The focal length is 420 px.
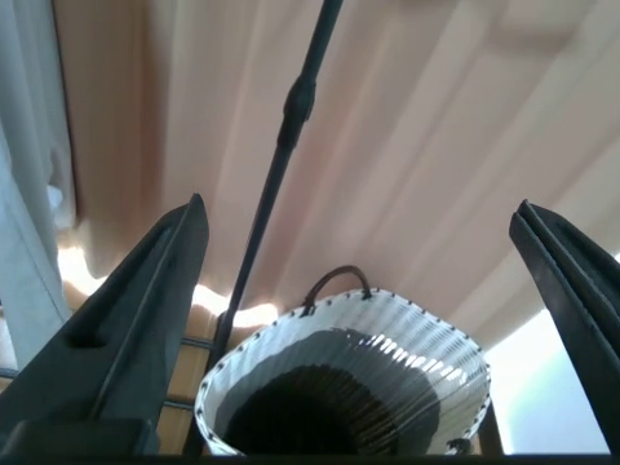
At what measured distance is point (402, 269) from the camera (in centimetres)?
94.0

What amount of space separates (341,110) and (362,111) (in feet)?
0.126

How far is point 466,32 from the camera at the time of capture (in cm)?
60.5

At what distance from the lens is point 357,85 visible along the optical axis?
70.9cm

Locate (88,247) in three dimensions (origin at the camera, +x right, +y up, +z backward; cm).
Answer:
(-54.0, -3.7, -105.2)

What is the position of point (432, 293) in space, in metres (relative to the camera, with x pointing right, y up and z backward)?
(0.290, -0.145, -0.970)

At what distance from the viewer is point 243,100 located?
2.513ft

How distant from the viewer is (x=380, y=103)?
0.713m

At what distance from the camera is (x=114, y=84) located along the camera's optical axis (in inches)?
29.54

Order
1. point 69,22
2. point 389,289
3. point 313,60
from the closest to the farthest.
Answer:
point 313,60
point 69,22
point 389,289

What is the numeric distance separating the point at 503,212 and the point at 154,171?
0.710m

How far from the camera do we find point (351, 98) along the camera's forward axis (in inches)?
28.51

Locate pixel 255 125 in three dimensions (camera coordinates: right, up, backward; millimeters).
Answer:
(-102, 203, -804)

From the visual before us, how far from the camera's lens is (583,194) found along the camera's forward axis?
0.729m

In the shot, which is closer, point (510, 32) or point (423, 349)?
point (510, 32)

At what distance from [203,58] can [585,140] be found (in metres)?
0.653

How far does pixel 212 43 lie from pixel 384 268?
0.570 meters

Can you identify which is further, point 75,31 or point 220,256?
point 220,256

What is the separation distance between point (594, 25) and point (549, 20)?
0.062 meters

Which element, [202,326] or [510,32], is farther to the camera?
[202,326]

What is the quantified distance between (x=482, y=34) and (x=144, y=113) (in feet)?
1.951

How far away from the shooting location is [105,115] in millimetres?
797

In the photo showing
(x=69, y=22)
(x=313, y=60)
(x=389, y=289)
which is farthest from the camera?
(x=389, y=289)
